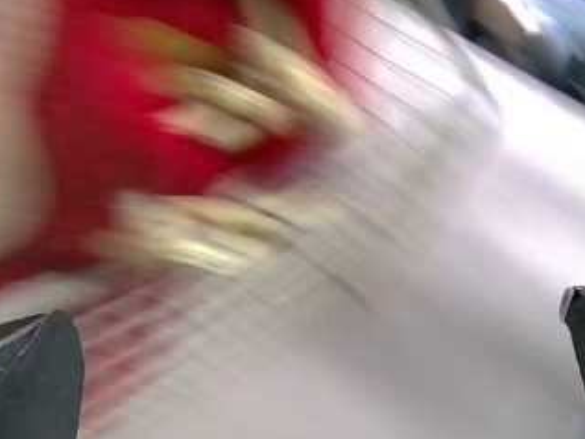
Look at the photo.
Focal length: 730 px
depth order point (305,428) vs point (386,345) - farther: point (386,345)
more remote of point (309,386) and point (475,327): point (475,327)
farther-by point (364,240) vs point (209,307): 0.080 m
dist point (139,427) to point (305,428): 0.059 m
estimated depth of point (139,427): 0.223 m
